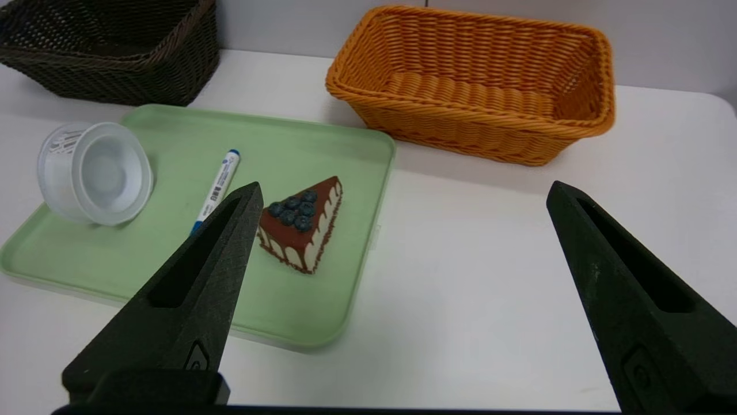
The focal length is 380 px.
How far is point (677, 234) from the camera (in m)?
0.368
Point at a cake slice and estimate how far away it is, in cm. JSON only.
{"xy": [297, 218], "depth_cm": 33.9}
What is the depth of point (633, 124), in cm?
46.1
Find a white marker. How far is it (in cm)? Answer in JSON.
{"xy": [221, 177], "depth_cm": 42.6}
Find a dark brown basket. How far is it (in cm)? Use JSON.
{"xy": [134, 36], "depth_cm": 60.7}
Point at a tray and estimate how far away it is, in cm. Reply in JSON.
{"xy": [95, 260], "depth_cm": 38.6}
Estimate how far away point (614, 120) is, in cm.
34.1
